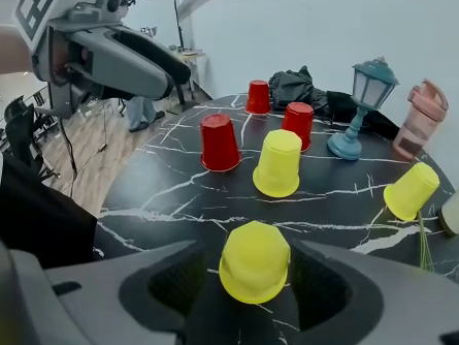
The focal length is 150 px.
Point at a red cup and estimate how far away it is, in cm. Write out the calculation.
Location: (218, 144)
Endpoints: (220, 113), (220, 171)
Apparent size = 171 − 113 = 58 px
Real size ≈ 9.7 cm
Depth = focal length × real size / apparent size = 150 × 9.7 / 58 = 25.1 cm
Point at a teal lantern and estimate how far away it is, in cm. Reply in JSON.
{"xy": [367, 105], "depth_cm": 20.9}
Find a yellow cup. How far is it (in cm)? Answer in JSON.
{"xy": [254, 261], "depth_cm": 10.3}
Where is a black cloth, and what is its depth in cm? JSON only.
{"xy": [298, 85], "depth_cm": 40.8}
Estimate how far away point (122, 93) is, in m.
0.105
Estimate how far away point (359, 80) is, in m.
0.200
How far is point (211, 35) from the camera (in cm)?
143.0
